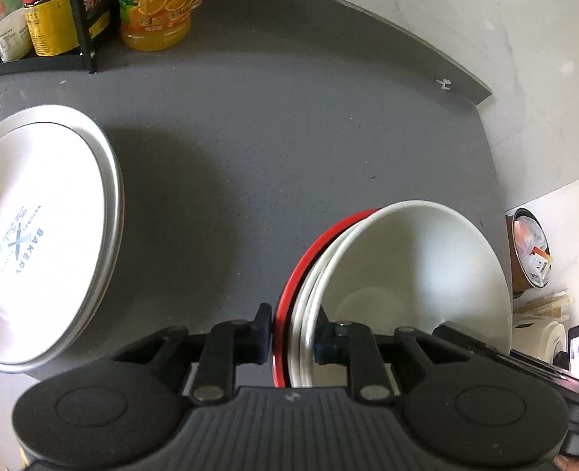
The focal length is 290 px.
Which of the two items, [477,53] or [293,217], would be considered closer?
[293,217]

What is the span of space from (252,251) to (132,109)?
6.93 inches

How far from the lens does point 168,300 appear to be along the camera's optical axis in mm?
188

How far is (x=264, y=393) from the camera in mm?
58

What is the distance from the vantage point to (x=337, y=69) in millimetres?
306

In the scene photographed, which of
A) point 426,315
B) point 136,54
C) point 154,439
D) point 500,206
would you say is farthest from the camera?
point 500,206

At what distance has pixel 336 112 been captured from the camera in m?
0.28

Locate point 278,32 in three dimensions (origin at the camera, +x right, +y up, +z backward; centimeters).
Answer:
(-1.4, 26.7, -30.0)

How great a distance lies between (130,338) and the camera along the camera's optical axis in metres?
0.17

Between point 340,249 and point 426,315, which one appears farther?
point 426,315

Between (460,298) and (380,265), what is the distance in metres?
0.07

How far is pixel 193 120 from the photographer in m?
0.23

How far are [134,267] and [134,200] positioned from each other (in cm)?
5.3

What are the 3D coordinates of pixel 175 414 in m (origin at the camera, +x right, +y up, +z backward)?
(-0.024, -0.038, -0.048)

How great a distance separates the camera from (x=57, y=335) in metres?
0.12

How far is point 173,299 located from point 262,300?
67mm

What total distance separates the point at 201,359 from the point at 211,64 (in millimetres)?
290

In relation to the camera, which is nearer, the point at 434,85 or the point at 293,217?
the point at 293,217

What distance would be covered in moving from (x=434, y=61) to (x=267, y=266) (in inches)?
17.03

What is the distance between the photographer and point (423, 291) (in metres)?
0.19

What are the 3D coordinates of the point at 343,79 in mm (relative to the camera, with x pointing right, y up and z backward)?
(65, 190, -302)

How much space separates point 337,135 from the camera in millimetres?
272

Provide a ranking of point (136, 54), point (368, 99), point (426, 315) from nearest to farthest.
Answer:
point (426, 315) < point (136, 54) < point (368, 99)
